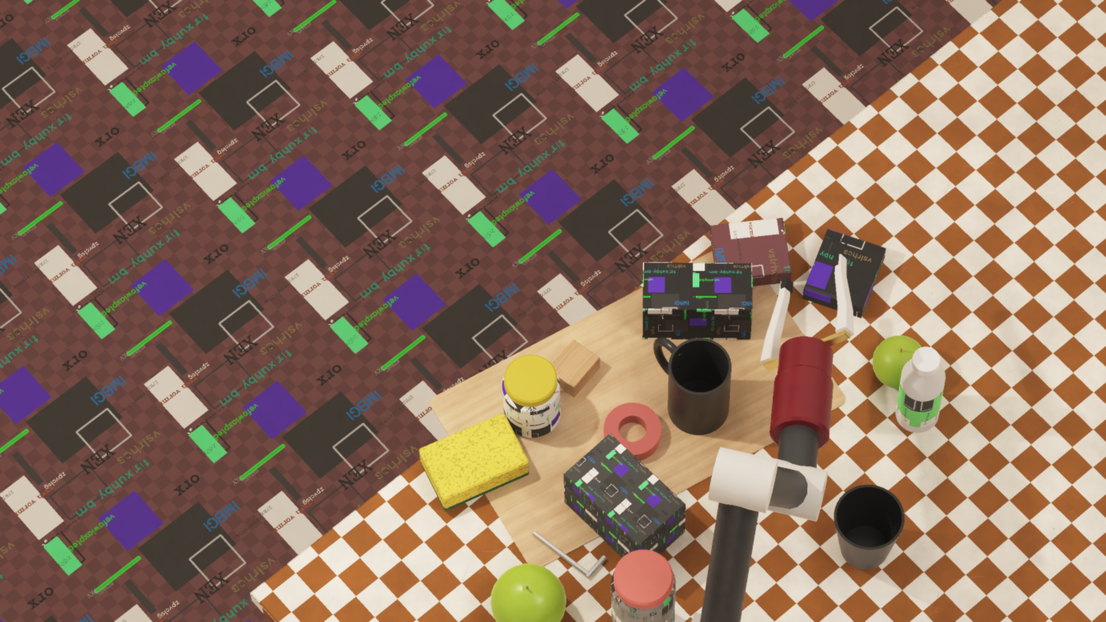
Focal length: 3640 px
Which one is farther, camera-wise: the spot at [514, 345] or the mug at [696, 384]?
the spot at [514, 345]
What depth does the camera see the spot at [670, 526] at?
approximately 13.1 ft
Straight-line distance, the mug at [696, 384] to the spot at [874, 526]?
approximately 0.9 ft
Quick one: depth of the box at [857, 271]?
approximately 13.6 ft
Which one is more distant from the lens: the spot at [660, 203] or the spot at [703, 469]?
the spot at [660, 203]
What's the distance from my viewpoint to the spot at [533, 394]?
approximately 13.2 ft
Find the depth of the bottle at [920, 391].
approximately 13.1 ft
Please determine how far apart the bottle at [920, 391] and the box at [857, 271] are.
approximately 0.7 ft
